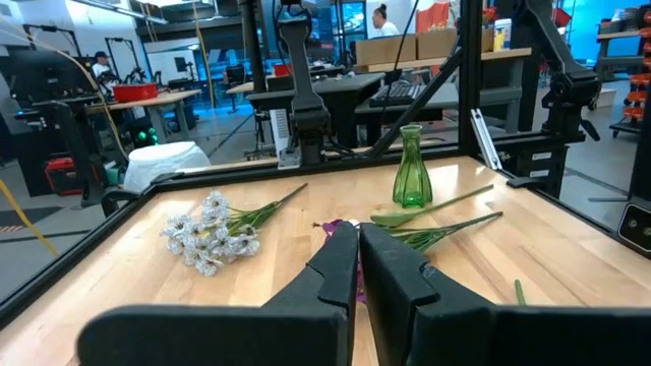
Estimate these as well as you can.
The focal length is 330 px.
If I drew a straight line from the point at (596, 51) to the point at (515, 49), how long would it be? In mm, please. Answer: 2680 mm
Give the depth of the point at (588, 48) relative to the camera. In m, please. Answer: 4.127 m
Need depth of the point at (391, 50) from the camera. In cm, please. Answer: 252.5 cm
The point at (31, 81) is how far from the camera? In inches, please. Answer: 135.8 in
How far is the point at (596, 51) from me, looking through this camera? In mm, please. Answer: 4132 mm
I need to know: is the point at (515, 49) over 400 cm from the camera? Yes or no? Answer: no
